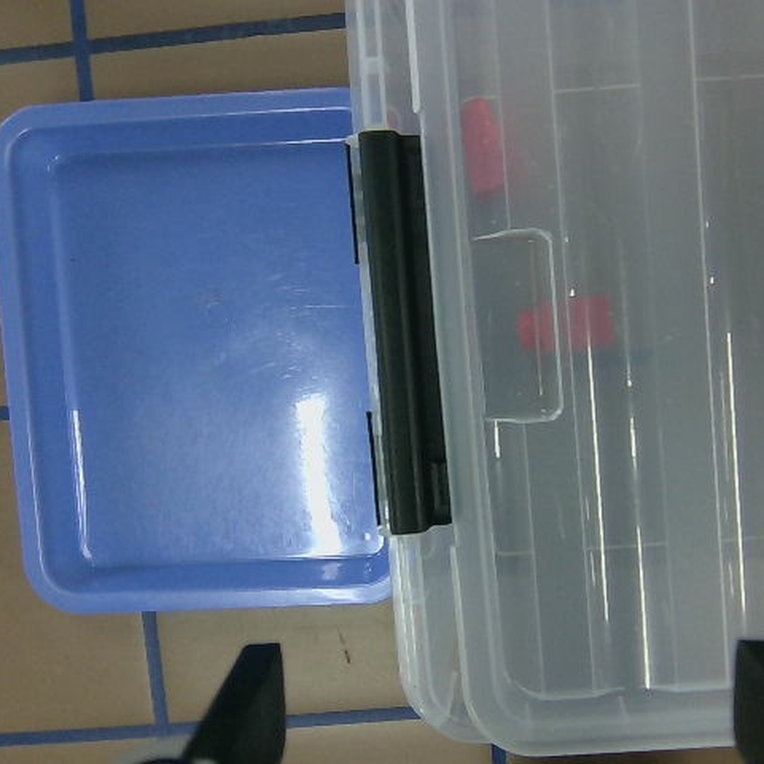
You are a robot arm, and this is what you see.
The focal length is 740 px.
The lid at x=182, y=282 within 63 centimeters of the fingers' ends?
Yes.
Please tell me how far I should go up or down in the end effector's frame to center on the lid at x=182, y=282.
Up: 9.1 centimeters.
